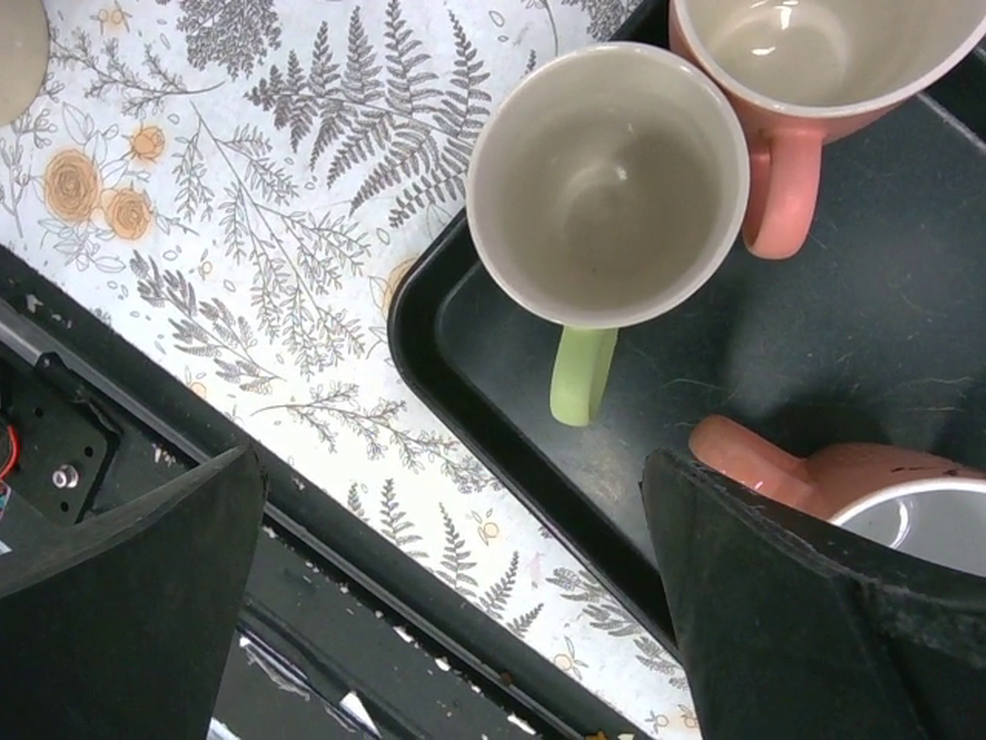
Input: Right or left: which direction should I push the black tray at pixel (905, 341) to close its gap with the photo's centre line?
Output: Left
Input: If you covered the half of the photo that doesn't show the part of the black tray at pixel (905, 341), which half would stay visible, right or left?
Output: Right
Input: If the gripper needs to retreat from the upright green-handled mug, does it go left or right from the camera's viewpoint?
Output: Left
